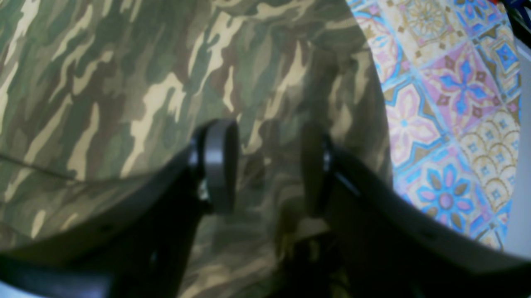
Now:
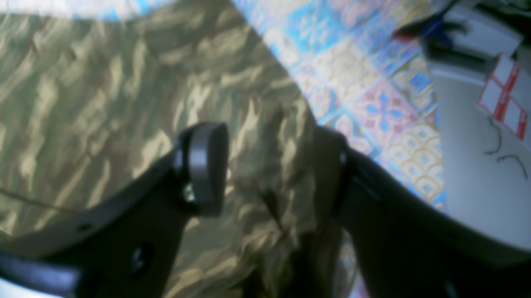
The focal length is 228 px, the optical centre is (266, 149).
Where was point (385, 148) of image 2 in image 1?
[457, 136]
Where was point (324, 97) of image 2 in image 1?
[388, 56]
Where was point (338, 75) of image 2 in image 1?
[412, 26]
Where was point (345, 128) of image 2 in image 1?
[409, 102]
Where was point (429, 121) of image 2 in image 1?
[512, 109]
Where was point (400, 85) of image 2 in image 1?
[486, 55]
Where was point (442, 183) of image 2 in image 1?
[511, 190]
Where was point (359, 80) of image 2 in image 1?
[440, 37]
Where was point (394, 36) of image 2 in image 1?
out of view
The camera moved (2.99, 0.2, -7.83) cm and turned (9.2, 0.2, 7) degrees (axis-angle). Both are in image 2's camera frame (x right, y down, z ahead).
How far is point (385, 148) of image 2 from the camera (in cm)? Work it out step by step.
In image 1: (457, 136)
Lens distortion: small
With the camera's turn undone = (457, 136) rotated by (-9.2, -0.2, -7) degrees = (454, 150)
Disparity in x = 454 - 385 = 69 px
Pixels from centre = 454 - 266 = 188 px
Depth = (focal length × move right - pixels from centre × move ahead) / disparity = (228 × 2.99 - 188 × (-7.83)) / 69 = (681.72 - (-1472.04)) / 69 = 2153.76 / 69 = 31.2 cm
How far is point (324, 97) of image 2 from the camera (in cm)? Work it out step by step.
In image 1: (388, 56)
Lens distortion: small
With the camera's turn undone = (388, 56) rotated by (-9.2, -0.2, -7) degrees = (371, 83)
Disparity in x = 371 - 324 = 47 px
Pixels from centre = 371 - 266 = 105 px
Depth = (focal length × move right - pixels from centre × move ahead) / disparity = (228 × 2.99 - 105 × (-7.83)) / 47 = (681.72 - (-822.15)) / 47 = 1503.87 / 47 = 32.0 cm
